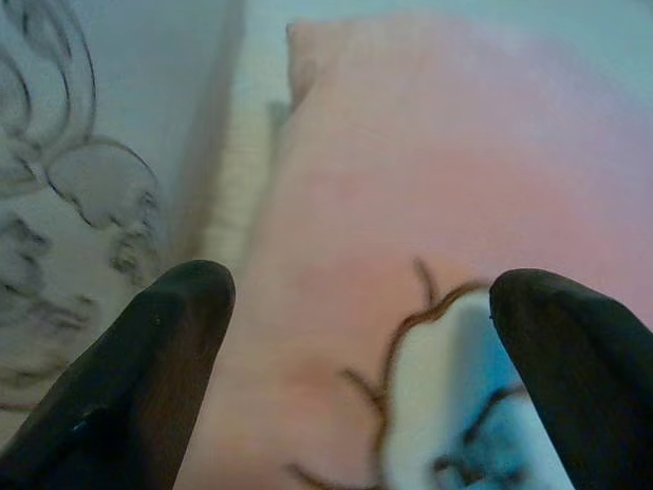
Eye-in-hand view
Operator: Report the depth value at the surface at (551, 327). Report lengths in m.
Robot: 0.080
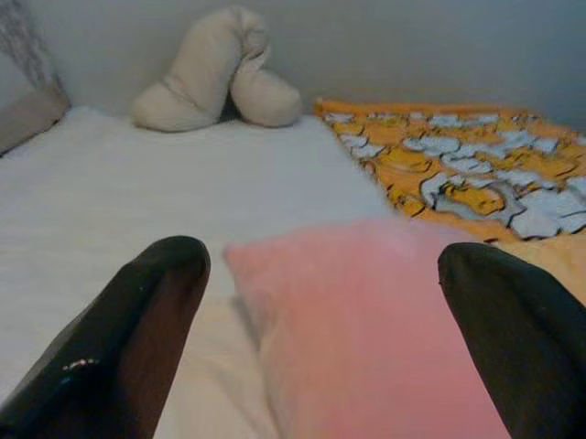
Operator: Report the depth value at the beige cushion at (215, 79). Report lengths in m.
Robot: 0.980
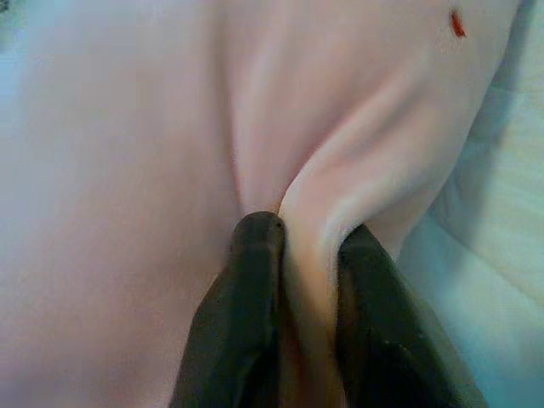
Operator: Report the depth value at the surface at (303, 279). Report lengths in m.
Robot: 0.076
